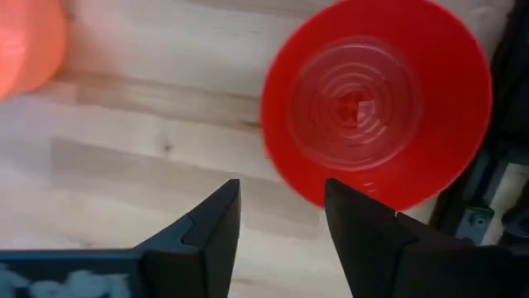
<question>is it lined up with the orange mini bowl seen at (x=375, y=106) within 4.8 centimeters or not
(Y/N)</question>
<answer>N.</answer>
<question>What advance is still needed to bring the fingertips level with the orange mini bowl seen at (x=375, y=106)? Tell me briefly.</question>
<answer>8.5 centimeters from the fingertips.</answer>
